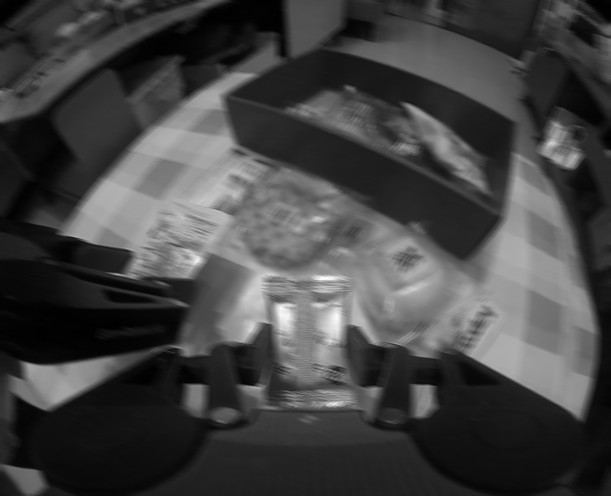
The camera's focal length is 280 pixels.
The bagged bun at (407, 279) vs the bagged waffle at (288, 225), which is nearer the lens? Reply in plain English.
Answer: Of the bagged bun at (407, 279) and the bagged waffle at (288, 225), the one in front from the camera's view is the bagged bun.
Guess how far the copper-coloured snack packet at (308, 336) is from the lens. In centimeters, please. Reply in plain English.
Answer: The range from the camera to the copper-coloured snack packet at (308, 336) is 14.1 cm.
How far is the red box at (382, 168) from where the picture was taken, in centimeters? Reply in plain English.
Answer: The camera is separated from the red box at (382, 168) by 20.9 cm.
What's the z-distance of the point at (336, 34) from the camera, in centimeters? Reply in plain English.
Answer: The camera sees the point at (336, 34) at a depth of 99.2 cm.
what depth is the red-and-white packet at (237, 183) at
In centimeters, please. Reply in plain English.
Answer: The red-and-white packet at (237, 183) lies at roughly 26.8 cm from the camera.
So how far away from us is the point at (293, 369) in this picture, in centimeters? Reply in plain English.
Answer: The picture puts the point at (293, 369) at a depth of 13.5 cm.
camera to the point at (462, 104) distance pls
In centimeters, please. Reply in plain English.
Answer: The camera's distance to the point at (462, 104) comes out to 26.3 cm.
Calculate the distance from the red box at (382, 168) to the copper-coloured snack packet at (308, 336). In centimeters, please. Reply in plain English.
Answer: The red box at (382, 168) and the copper-coloured snack packet at (308, 336) sit about 14.4 cm from each other.
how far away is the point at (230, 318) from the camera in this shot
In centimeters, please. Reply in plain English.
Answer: The camera is separated from the point at (230, 318) by 21.9 cm.
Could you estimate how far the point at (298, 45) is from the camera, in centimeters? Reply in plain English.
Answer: The camera is separated from the point at (298, 45) by 69.0 cm.
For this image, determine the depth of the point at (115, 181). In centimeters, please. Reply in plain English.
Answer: The depth of the point at (115, 181) is 29.3 cm.
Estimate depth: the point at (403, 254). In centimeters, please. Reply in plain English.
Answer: The point at (403, 254) has a depth from the camera of 18.4 cm.
